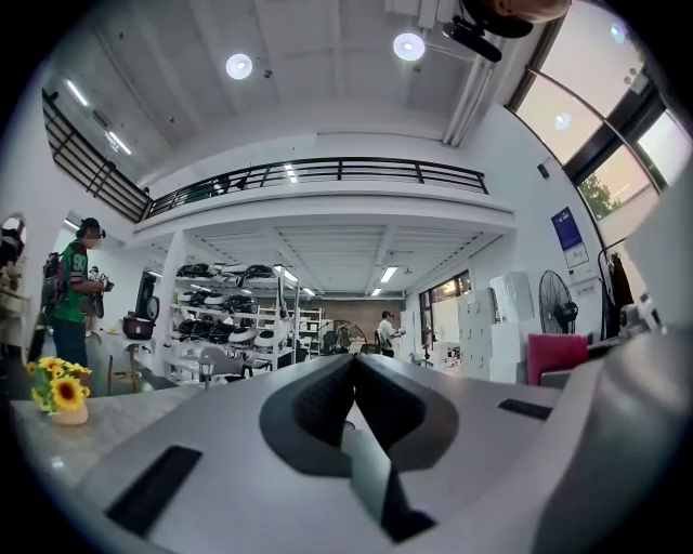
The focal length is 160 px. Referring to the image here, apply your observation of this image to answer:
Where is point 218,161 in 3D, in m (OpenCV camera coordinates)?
(-3.313, -2.846, 2.913)

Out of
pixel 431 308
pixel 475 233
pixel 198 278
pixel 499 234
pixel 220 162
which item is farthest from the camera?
pixel 431 308

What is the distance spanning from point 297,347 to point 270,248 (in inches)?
82.01

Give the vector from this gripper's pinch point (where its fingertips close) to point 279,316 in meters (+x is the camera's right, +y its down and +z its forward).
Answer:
(-0.759, 0.386, 1.513)

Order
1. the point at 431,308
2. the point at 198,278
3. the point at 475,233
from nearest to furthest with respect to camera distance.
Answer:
the point at 198,278 < the point at 475,233 < the point at 431,308

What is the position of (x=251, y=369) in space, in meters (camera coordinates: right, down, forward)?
(-0.991, 0.949, 1.356)

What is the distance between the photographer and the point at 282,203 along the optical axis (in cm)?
191.5

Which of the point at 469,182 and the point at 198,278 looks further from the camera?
the point at 469,182

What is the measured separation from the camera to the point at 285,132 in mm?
2752

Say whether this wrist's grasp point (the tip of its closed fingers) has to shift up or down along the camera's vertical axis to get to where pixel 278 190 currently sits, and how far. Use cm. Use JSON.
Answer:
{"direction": "up", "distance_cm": 115.2}

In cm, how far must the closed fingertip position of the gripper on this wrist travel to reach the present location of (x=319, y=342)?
548.2

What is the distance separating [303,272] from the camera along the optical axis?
4.077m

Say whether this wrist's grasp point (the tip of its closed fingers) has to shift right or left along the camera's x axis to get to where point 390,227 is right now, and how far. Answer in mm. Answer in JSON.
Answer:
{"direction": "right", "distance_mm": 570}

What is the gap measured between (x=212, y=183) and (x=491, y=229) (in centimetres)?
495.2

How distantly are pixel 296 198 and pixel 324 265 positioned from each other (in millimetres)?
2189

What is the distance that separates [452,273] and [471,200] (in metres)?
2.300

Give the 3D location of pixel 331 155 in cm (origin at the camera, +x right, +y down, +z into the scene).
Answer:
(-35.8, -228.5, 268.4)

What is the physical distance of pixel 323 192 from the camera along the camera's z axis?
185.6 cm

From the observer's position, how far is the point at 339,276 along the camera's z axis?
15.045 feet

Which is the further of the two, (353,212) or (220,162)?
(220,162)

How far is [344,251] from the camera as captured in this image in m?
3.312

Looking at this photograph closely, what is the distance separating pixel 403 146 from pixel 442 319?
14.081 ft

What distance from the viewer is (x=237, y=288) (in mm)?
1771

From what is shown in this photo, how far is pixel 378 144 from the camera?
107.68 inches

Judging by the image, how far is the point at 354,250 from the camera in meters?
3.252

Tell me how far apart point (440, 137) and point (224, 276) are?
15.847 ft

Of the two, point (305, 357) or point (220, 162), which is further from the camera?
point (220, 162)
